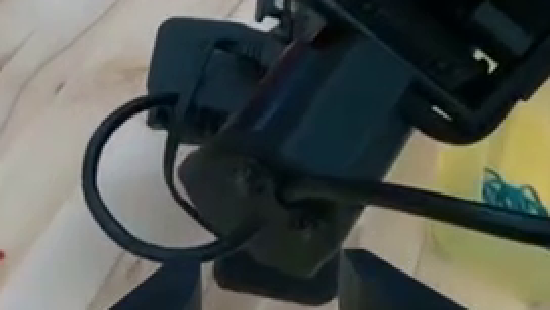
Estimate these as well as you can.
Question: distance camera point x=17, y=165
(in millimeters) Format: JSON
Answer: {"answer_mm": 372}

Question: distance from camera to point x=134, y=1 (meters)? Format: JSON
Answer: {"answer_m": 0.464}

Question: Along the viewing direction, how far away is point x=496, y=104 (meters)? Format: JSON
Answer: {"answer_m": 0.223}

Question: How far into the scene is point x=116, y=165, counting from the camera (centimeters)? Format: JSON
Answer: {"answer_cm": 39.9}

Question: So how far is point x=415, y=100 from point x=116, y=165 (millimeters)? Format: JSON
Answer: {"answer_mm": 228}

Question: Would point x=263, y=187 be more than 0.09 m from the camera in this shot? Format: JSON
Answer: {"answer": true}

